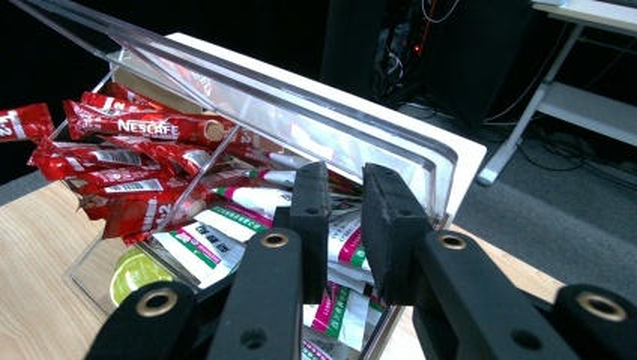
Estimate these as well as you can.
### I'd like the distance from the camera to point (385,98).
1.79m

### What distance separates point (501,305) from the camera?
0.05m

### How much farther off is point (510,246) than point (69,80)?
0.19m

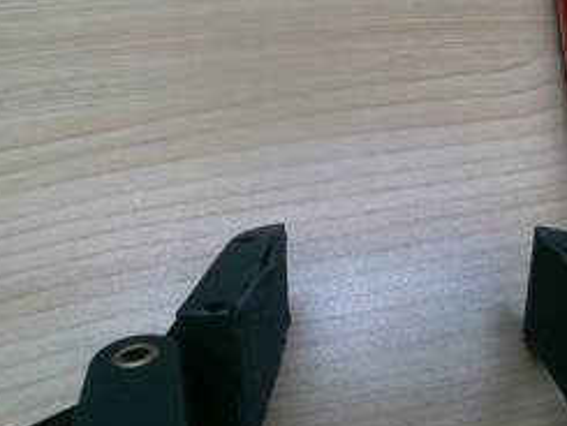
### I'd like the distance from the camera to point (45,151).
0.14m

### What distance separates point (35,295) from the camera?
0.12m

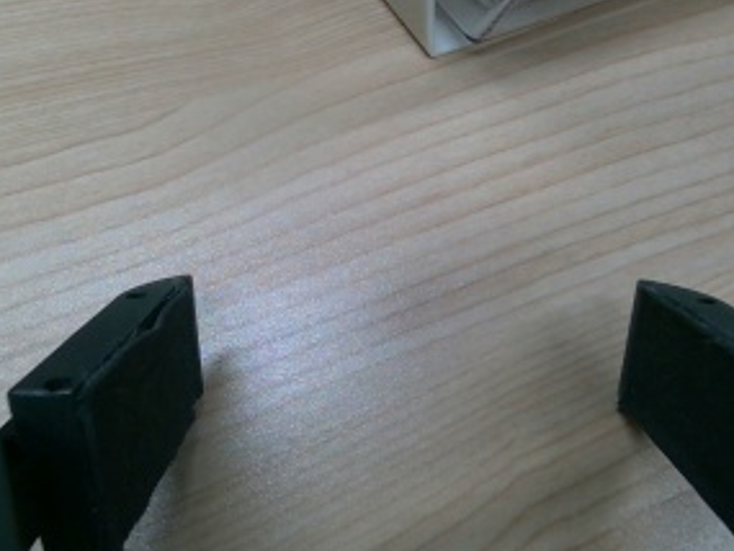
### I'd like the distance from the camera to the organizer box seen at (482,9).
0.14m

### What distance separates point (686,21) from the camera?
0.16m

